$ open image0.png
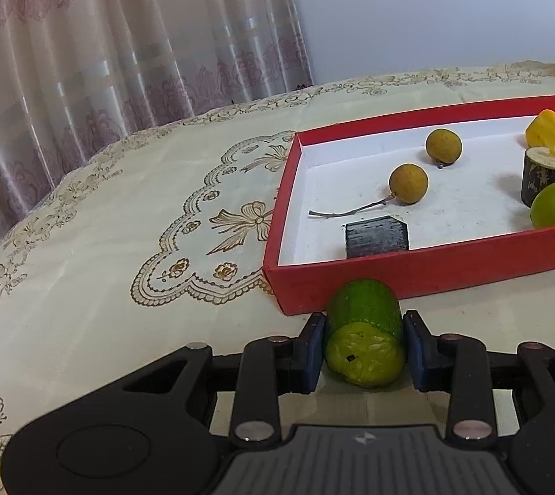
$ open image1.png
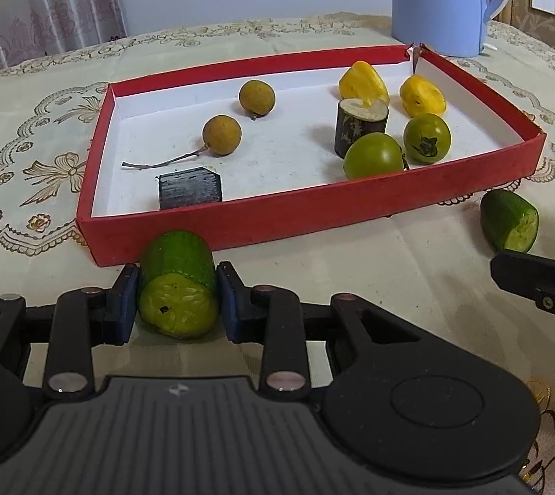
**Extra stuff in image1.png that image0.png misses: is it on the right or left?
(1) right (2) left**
1

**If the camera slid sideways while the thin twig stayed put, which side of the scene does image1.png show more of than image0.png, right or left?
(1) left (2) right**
2

